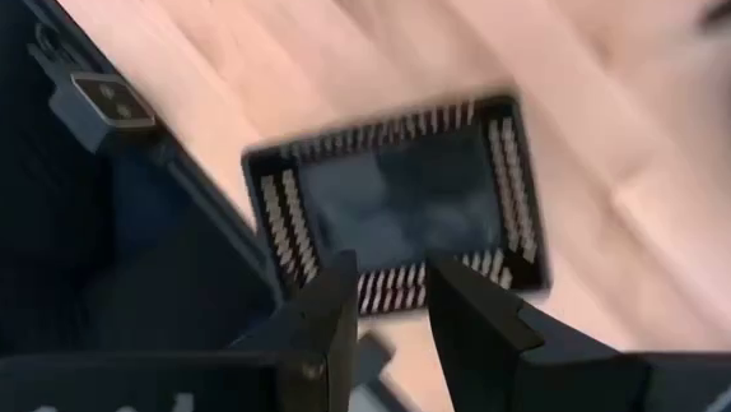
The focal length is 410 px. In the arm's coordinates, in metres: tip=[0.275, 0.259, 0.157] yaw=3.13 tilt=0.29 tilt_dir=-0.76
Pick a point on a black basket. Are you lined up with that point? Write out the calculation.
Black basket: at (392, 189)
Going straight down, the gripper lands at: (429, 182)
Gap right in the picture ≈ -0.024 m
Gap up in the picture ≈ -0.005 m
Picture right, in the arm's axes = (cos(yaw), sin(yaw)) = (cos(3.13), sin(3.13)) = (-1.000, 0.012)
Picture up, in the arm's axes = (-sin(yaw), cos(yaw)) = (-0.012, -1.000)
Move = gap right × picture right + gap up × picture up = -0.024 × (-1.000, 0.012) + (-0.005) × (-0.012, -1.000) = (0.024, 0.005) m
New position = tip + move = (0.275, 0.259) + (0.024, 0.005) = (0.299, 0.264) m
Length of the move = √(0.024² + 0.005²) = 0.025 m
Lined up (within 0.02 m)? 0.025 ≥ 0.02, so no
